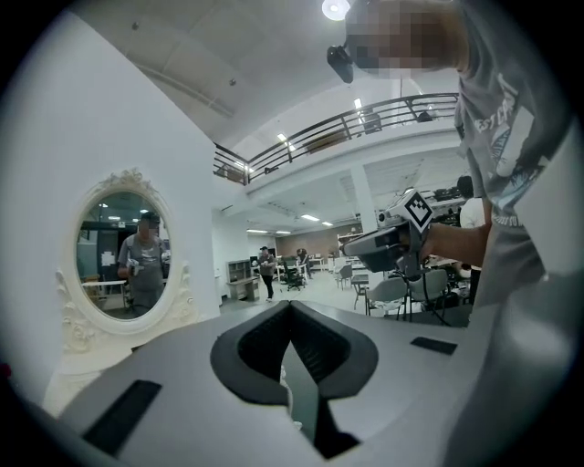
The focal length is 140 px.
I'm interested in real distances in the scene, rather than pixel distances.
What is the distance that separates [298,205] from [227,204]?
1.981m

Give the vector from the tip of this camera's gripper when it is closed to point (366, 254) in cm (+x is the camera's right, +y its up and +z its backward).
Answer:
(13.9, 1.2, -13.4)

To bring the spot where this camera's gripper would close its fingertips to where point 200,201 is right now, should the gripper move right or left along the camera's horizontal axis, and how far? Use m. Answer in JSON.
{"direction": "left", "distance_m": 0.539}

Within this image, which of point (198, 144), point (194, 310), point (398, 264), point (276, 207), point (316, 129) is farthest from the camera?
point (276, 207)

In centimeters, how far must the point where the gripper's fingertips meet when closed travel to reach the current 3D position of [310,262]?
524.4

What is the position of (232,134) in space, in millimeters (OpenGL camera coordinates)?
(-1825, 3133, -3627)

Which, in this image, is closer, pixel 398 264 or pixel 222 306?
pixel 398 264

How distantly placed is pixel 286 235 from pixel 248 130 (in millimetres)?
3738

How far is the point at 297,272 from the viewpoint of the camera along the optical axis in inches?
192.99

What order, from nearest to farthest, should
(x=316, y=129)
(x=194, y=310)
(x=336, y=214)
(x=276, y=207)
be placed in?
(x=194, y=310), (x=316, y=129), (x=276, y=207), (x=336, y=214)

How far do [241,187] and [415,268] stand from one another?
10.840 feet

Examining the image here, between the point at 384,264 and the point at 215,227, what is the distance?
12.853 feet

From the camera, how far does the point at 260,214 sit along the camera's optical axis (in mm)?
4194

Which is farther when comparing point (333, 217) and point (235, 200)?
point (333, 217)

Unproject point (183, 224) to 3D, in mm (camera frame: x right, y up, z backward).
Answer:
(-550, 45, -613)

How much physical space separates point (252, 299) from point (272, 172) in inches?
131.69

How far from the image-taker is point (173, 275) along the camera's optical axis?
1.683 ft

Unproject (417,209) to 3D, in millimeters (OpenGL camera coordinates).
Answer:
(251, 48, -213)

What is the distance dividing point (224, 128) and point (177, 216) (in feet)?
15.368

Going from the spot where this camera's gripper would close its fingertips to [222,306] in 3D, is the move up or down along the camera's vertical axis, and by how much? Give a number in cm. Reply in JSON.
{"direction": "down", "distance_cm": 173.0}

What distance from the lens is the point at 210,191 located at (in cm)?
80.1

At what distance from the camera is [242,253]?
159.60 inches

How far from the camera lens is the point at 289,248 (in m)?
5.136

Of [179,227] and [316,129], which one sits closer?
[179,227]

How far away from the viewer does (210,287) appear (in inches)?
27.40

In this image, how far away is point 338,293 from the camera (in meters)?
3.681

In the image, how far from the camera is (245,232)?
13.990ft
